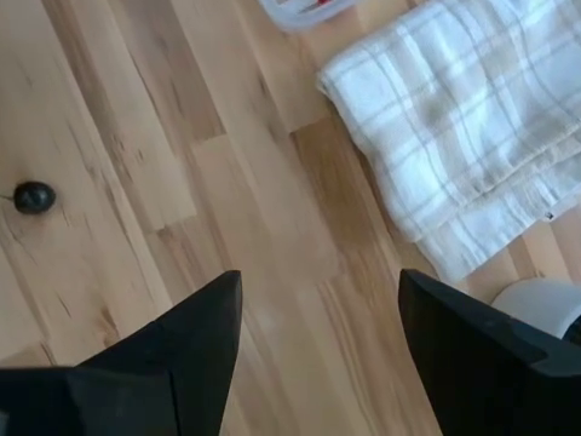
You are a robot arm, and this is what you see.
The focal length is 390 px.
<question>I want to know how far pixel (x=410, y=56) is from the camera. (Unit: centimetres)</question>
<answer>About 28.8 cm</answer>
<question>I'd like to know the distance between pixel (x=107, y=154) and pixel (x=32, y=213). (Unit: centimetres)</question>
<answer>About 6.5 cm</answer>
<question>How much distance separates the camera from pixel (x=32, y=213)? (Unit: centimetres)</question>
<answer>About 27.1 cm</answer>
